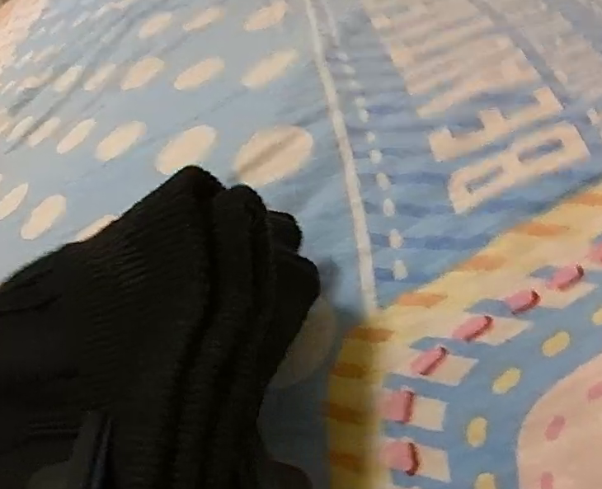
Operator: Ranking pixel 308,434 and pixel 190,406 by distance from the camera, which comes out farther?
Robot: pixel 308,434
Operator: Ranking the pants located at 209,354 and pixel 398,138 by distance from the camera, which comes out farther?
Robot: pixel 398,138
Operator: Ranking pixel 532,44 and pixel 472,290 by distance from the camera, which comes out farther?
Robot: pixel 532,44
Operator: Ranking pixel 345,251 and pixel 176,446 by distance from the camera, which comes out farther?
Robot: pixel 345,251
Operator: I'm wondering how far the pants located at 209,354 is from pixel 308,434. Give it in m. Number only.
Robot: 0.03
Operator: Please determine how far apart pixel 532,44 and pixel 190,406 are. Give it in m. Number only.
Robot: 0.16
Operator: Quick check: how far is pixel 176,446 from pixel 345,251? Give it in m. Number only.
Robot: 0.08
